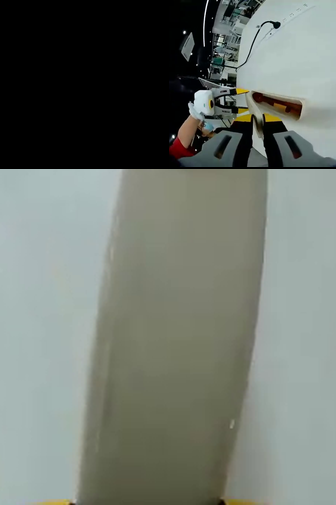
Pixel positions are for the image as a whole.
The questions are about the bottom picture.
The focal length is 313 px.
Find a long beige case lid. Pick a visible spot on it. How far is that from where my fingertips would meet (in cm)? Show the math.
Where the fingertips would meet: pixel (150, 480), depth ~ 12.4 cm
Long beige case lid: pixel (176, 345), depth ~ 9.8 cm
Ahead = object depth - fingertip depth = 9.8 - 12.4 = -2.6 cm
Right of the fingertips ~ 0.9 cm
Down from the fingertips ~ -5.5 cm
Total distance = sqrt(ahead**2 + right**2 + down**2) = sqrt((-2.6)**2 + 0.9**2 + (-5.5)**2) = 6.1 cm
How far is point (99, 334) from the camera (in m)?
0.101
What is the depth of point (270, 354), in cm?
19.3
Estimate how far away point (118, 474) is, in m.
0.102
